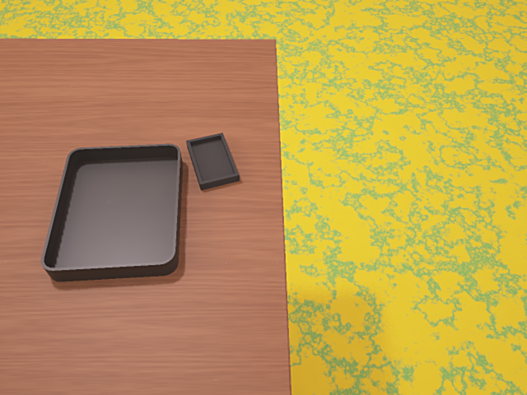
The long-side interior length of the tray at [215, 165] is 0.07 metres.
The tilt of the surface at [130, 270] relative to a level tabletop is 89°.
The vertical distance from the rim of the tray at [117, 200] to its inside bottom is 0.02 metres.
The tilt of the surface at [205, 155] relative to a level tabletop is 0°.
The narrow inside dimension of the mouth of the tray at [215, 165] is 0.04 metres.
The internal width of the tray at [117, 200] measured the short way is 0.14 metres.
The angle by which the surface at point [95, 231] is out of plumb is 90°.
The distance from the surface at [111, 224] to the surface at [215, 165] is 0.15 metres.
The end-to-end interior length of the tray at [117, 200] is 0.18 metres.
